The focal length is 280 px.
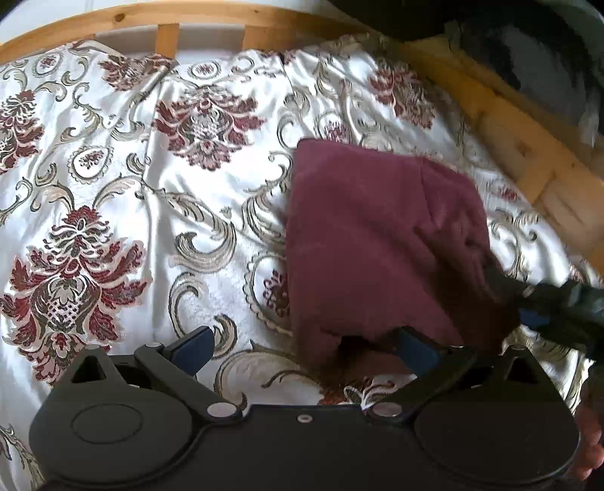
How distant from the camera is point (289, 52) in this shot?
1.464ft

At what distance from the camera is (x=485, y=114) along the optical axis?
40.8cm

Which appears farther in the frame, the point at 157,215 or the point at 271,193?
the point at 271,193

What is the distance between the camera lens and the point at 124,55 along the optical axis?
0.37 metres

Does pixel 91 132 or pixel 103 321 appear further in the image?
pixel 91 132

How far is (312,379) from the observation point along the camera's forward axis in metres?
0.18

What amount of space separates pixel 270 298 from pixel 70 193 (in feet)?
0.83

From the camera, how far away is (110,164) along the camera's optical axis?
261 millimetres

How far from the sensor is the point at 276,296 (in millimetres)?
228

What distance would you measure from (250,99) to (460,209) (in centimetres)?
32.3

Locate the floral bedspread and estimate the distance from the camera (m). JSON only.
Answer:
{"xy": [150, 188], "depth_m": 0.260}

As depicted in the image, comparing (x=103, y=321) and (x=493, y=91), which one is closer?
(x=103, y=321)

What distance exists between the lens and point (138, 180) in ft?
0.88

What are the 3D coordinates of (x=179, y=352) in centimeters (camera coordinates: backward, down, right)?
(-10.3, 3.7, -5.2)

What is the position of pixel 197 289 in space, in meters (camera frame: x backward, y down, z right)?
(-0.212, 0.023, -0.086)

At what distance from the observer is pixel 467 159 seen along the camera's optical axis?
401 mm

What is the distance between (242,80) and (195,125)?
0.15 m

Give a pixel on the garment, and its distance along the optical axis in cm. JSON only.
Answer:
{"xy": [377, 241], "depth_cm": 20.0}

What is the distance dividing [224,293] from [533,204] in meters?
0.51
